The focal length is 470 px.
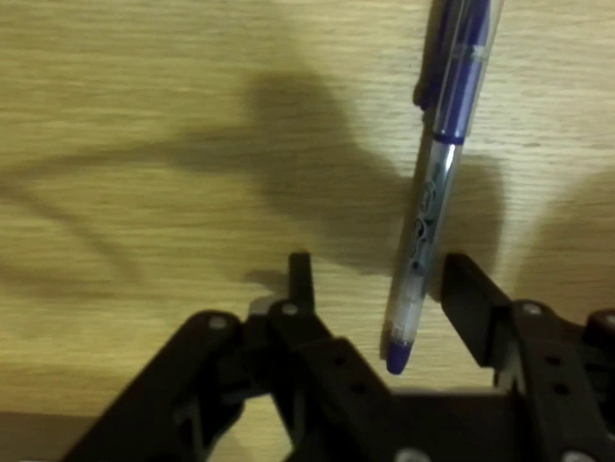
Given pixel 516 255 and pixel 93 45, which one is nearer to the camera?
pixel 93 45

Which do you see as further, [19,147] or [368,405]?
[19,147]

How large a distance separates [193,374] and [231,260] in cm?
7.1

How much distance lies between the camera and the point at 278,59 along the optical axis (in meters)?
0.14

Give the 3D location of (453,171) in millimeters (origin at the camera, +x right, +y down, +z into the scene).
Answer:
(45, -18, 146)

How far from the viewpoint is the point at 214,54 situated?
0.14m

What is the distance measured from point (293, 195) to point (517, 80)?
76 mm

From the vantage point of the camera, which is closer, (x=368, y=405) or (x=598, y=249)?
(x=368, y=405)

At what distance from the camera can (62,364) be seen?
181mm

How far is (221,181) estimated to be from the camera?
0.15 metres

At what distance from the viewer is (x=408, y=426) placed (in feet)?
0.25

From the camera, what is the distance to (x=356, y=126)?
0.15 m

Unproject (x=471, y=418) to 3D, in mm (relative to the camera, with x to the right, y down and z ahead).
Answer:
(31, 35, 90)

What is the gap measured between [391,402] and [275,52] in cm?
10.1

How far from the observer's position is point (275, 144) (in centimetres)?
14.8

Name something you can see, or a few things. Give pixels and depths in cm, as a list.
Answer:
- table (134, 65): 13.7 cm
- pen (439, 183): 14.7 cm

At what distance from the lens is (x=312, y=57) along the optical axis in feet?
0.45

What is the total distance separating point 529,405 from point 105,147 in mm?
133
